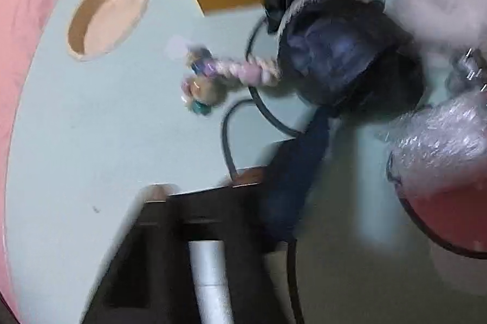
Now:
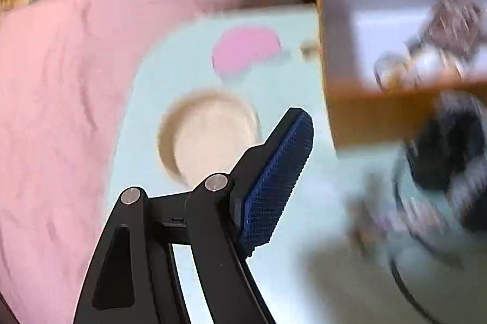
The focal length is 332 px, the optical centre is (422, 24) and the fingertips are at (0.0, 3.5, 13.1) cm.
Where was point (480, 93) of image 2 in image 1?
out of view
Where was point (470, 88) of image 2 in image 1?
out of view
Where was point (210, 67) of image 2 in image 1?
out of view
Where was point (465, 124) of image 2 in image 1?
out of view
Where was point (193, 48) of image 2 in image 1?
out of view
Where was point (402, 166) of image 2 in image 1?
[262, 24]
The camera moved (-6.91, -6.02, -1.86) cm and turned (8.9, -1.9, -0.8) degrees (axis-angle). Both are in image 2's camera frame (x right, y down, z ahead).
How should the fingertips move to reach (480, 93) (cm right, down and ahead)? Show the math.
In image 1: out of view, so can't triangulate
Depth ≈ 16.5 cm
Right of the camera = (x - centre x) × depth / focal length = (480 - 422) × 16.5 / 332 = 2.9 cm
Down from the camera = (y - centre y) × depth / focal length = (93 - 24) × 16.5 / 332 = 3.4 cm
From the fingertips = (right, down, depth) - fingertips = (2.9, 3.4, 16.5) - (0.0, 3.5, 13.1) = (2.9, -0.1, 3.4) cm
Between the fingers? no
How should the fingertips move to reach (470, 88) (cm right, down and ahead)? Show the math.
In image 1: out of view, so can't triangulate
Depth ≈ 15.9 cm
Right of the camera = (x - centre x) × depth / focal length = (470 - 422) × 15.9 / 332 = 2.3 cm
Down from the camera = (y - centre y) × depth / focal length = (88 - 24) × 15.9 / 332 = 3.1 cm
From the fingertips = (right, down, depth) - fingertips = (2.3, 3.1, 15.9) - (0.0, 3.5, 13.1) = (2.3, -0.4, 2.8) cm
Between the fingers? no
